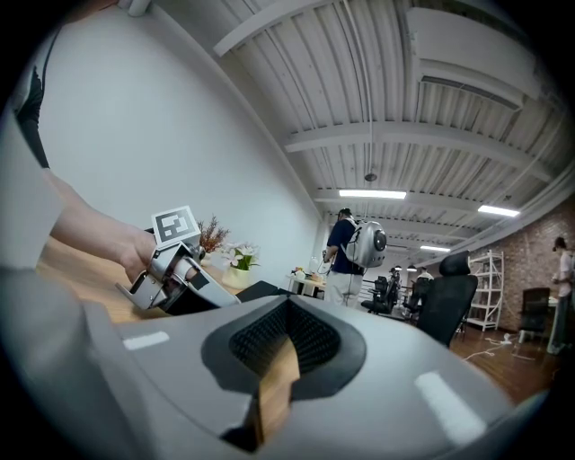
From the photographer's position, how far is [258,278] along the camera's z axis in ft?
6.751

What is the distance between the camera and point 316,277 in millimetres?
1995

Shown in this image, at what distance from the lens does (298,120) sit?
6.060 ft

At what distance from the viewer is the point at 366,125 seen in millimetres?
1484

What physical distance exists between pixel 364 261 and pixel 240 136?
1970 millimetres

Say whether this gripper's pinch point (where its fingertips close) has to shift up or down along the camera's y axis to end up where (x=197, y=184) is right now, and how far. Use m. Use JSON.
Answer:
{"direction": "up", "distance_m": 0.489}

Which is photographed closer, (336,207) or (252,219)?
(252,219)

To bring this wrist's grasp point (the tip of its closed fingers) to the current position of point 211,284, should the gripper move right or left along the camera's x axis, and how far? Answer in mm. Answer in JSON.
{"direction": "left", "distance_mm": 101}

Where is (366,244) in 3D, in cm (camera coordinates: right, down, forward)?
(64.9, 12.7, 104.7)

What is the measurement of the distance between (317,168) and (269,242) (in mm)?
1949

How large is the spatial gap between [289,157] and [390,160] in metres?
1.851

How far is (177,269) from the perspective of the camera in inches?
6.00

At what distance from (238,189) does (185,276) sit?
160.8 cm

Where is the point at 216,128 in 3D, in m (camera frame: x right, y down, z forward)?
(-0.787, -1.105, 1.185)

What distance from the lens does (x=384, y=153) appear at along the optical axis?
74.05 inches

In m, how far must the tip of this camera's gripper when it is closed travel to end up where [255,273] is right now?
2.059

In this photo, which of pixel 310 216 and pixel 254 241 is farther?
pixel 310 216

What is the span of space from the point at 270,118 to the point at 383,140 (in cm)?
165.9

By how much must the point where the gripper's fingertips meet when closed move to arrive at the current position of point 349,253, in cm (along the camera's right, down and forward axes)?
(56.5, 16.8, 106.1)

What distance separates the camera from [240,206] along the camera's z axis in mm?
1639

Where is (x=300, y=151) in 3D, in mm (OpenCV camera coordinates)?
(234, -1562, 2483)

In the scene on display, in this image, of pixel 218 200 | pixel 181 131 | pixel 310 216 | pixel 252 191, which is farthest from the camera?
pixel 310 216

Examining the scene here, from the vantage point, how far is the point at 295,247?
309.9 centimetres

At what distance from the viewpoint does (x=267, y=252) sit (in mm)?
2213

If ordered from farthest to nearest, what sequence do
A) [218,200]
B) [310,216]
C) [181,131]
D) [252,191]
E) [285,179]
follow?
[310,216] → [285,179] → [252,191] → [218,200] → [181,131]

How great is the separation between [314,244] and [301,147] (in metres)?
2.987
